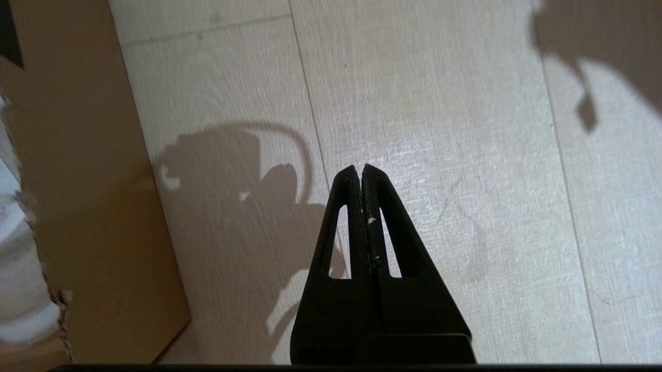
What is the distance between the camera and point <314, 45> in centimetres? Format: JSON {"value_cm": 29.1}
How much distance separates the camera from point <542, 342> in centimetres? Format: JSON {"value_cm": 31.2}
Compute the depth of point <646, 155> in camera coordinates. [centimetres] Format: JSON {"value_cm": 31.5}
What depth would a depth sensor at the camera report for point <257, 152> in centimetres? Format: JSON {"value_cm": 29.0}
